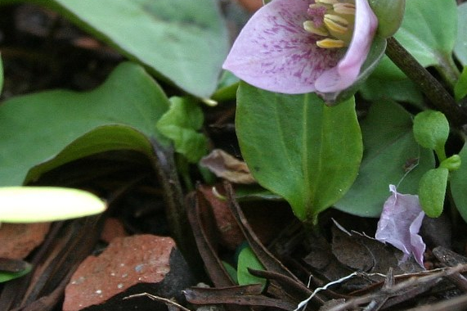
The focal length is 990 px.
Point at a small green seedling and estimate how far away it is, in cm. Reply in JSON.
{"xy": [439, 175], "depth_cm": 19.9}
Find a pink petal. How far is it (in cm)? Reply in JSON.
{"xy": [280, 50], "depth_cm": 20.1}
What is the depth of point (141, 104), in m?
0.243
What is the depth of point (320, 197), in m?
0.212
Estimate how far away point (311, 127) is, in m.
0.216
